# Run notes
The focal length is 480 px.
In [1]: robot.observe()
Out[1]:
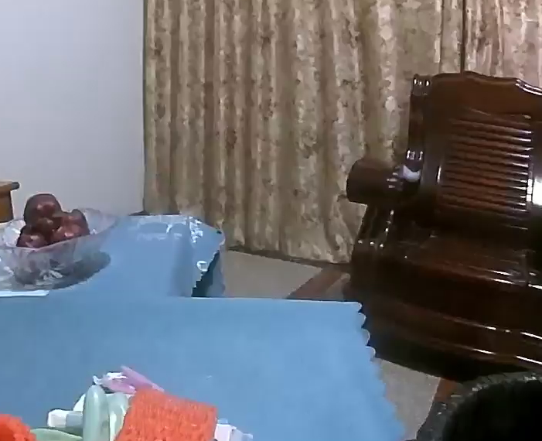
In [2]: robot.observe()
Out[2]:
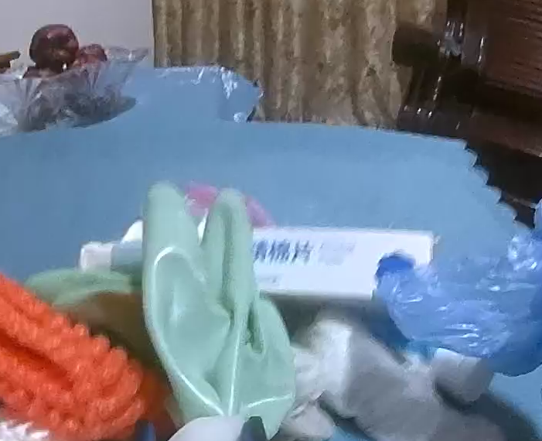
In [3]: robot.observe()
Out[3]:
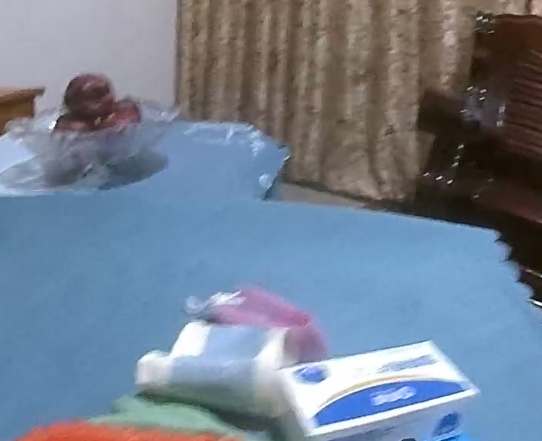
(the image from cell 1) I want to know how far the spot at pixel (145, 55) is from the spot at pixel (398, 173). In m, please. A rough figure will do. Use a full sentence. A string stretched from the spot at pixel (145, 55) to the spot at pixel (398, 173) would measure 1.8 m.
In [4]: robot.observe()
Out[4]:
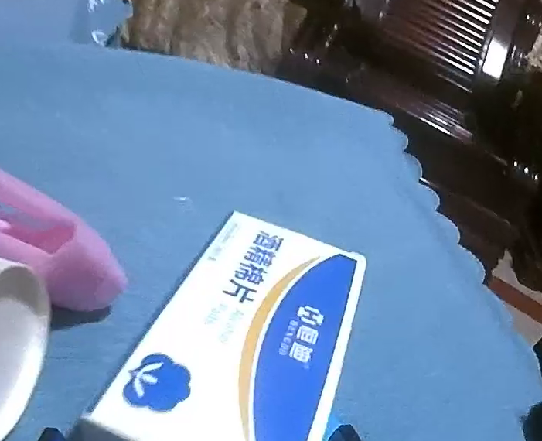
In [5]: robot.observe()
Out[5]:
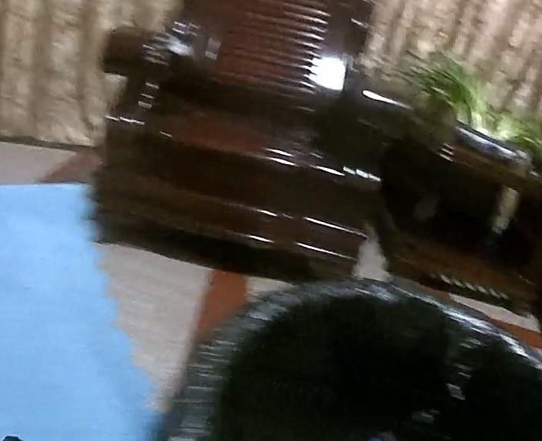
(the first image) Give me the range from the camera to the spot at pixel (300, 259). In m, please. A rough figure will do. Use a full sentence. The camera is separated from the spot at pixel (300, 259) by 2.5 m.
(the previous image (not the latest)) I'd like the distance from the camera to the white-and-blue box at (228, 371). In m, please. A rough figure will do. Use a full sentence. The white-and-blue box at (228, 371) is at a depth of 0.1 m.
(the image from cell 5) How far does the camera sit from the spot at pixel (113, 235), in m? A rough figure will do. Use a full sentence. The spot at pixel (113, 235) has a depth from the camera of 1.4 m.
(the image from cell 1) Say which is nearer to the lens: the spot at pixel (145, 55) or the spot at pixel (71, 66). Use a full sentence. Between the spot at pixel (145, 55) and the spot at pixel (71, 66), the one closer to the camera is the spot at pixel (71, 66).
